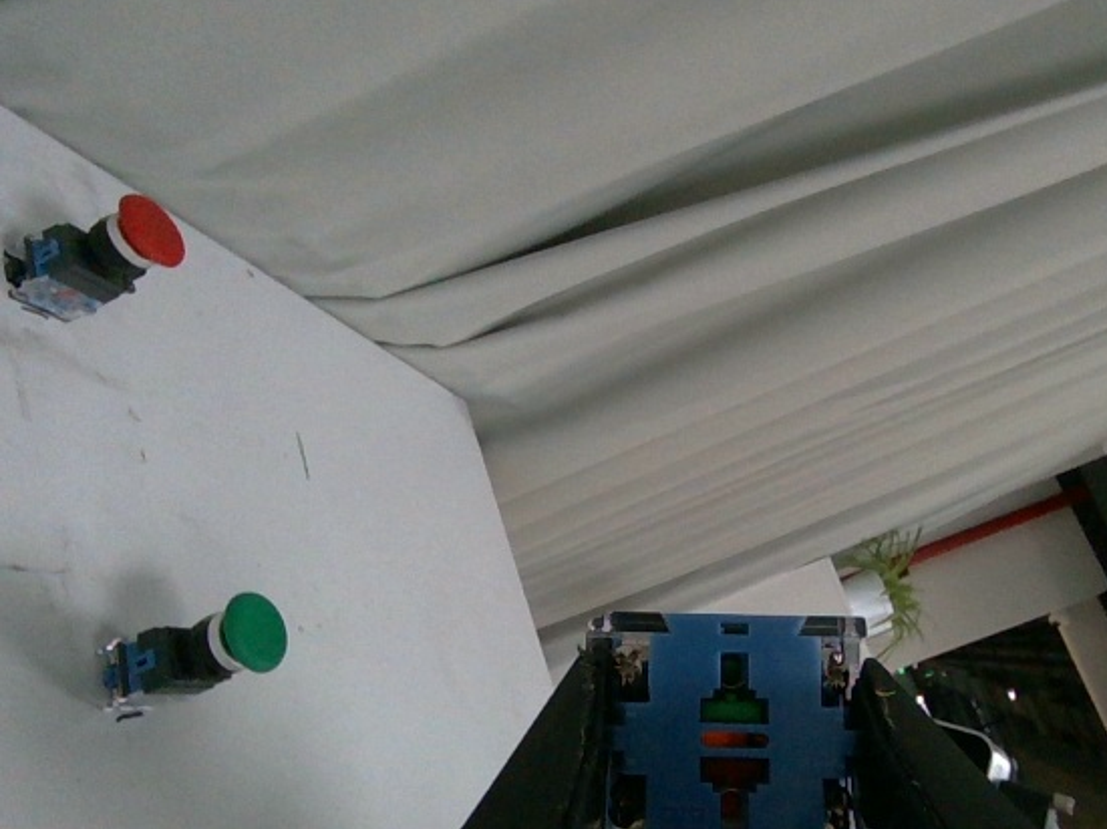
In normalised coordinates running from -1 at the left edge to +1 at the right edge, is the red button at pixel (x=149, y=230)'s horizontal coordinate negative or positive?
Negative.
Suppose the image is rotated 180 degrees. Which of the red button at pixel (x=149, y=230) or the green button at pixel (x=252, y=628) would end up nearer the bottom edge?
The red button.
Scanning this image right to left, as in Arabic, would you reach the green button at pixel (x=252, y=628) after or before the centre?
After.
